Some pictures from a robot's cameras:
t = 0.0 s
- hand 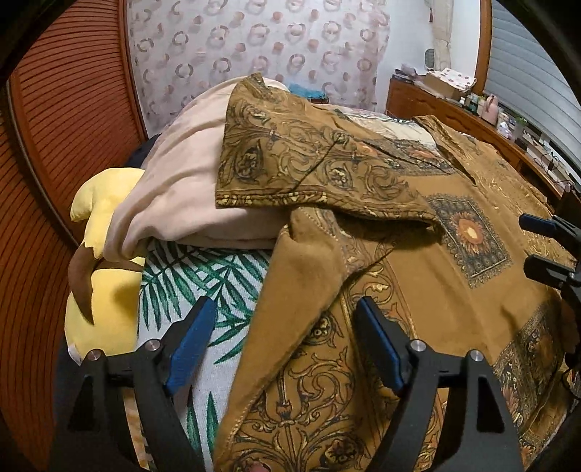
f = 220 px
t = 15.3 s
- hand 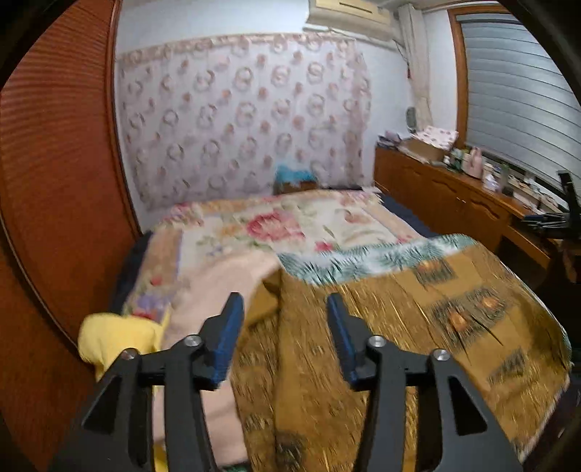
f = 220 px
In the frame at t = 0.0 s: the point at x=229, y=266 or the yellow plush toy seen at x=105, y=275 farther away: The yellow plush toy seen at x=105, y=275.
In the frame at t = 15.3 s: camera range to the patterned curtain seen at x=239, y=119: 162.2 cm.
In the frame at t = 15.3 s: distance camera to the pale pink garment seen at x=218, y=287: 26.8 cm.
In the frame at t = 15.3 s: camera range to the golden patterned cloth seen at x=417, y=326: 22.9 cm.
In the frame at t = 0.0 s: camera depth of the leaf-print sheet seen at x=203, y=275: 13.3 cm.
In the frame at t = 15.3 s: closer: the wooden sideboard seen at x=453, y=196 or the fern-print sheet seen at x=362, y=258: The fern-print sheet.
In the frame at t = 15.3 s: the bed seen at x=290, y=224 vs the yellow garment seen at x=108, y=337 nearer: The yellow garment.
